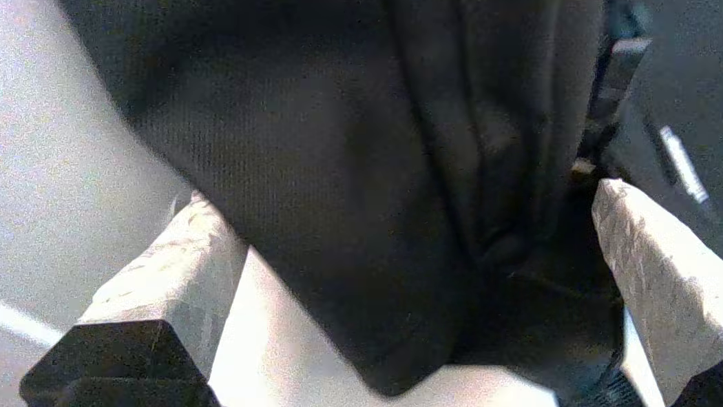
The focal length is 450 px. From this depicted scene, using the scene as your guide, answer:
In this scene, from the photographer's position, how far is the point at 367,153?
116 millimetres

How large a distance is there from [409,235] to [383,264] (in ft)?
0.04

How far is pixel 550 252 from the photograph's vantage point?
0.10 metres

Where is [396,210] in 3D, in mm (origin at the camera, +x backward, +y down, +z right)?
(-124, 2, 10)

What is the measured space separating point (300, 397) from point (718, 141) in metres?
0.18

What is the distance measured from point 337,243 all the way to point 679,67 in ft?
0.46

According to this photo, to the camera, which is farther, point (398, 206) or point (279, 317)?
point (279, 317)

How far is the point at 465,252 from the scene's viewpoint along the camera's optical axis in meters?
0.10

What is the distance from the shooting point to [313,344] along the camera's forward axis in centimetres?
18.6

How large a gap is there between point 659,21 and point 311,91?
0.14 m

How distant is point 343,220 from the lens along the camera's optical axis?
11.8cm

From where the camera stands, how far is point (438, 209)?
5.10 inches

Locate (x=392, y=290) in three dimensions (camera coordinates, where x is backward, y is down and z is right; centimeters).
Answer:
(-13.2, 2.6, 1.0)

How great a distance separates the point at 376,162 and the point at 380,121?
0.035ft

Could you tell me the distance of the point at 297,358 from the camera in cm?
18.4

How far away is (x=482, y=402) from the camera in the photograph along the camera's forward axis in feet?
0.57

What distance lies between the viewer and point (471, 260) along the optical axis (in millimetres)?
103

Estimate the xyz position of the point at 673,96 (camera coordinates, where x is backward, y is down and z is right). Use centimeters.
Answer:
(-15.1, -3.8, 11.2)

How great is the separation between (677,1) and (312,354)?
198mm

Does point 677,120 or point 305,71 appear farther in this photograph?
point 677,120
